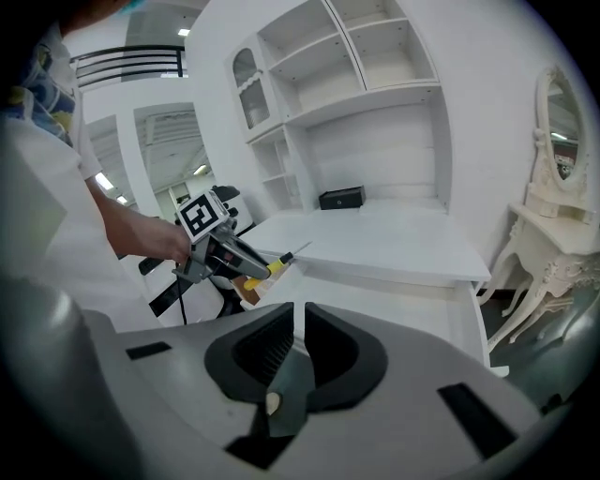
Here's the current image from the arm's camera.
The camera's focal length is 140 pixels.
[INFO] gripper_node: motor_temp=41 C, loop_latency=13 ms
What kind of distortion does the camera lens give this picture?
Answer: Wide-angle fisheye distortion
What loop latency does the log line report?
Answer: The log line reports a loop latency of 13 ms.
the depth at the spot at pixel x=216, y=265? Tell me briefly.
Answer: Its depth is about 9.7in.
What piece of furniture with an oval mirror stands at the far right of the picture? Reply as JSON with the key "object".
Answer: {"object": "dressing table"}
Would you say the spot at pixel x=213, y=266 is behind the spot at pixel x=198, y=224, depth-wise, from the camera's view?
Answer: Yes.
Give me the depth of the screwdriver @ x=278, y=263. Tell me briefly.
Answer: Its depth is about 10.6in.
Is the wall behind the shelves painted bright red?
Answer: No, the wall is white.
From where this photo was taken, how far away is the spot at pixel x=236, y=154? Tell me briefly.
Answer: The depth is 46.3in.
